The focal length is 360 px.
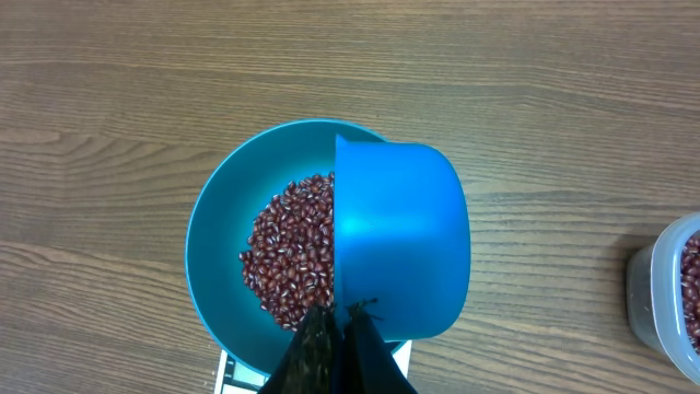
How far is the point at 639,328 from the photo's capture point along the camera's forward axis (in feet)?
0.86

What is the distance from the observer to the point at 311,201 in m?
0.28

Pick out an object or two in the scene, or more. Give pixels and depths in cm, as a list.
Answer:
- bowl (219,241): 26.3 cm
- beans (292,252): 27.0 cm
- tub (668,296): 22.1 cm
- bright-blue scoop (399,241): 9.8 cm

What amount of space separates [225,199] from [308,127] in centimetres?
8.1

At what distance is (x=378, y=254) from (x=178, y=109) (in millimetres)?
353

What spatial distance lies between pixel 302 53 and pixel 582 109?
28.1 cm

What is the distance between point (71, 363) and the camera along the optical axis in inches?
12.70

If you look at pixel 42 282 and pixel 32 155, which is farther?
pixel 32 155

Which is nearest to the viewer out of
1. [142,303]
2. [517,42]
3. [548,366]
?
[548,366]

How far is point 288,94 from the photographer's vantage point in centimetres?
36.7

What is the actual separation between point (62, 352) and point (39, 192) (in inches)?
6.59

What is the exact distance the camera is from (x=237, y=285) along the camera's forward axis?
0.27 meters

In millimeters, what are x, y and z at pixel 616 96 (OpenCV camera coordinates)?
(252, -92, 329)

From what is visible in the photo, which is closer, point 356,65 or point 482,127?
point 482,127

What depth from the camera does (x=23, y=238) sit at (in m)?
0.36

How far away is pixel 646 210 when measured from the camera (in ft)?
0.99

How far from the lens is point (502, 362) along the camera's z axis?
0.939 feet

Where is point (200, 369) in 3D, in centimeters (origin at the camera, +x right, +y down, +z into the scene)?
(-12.9, 15.3, 31.0)
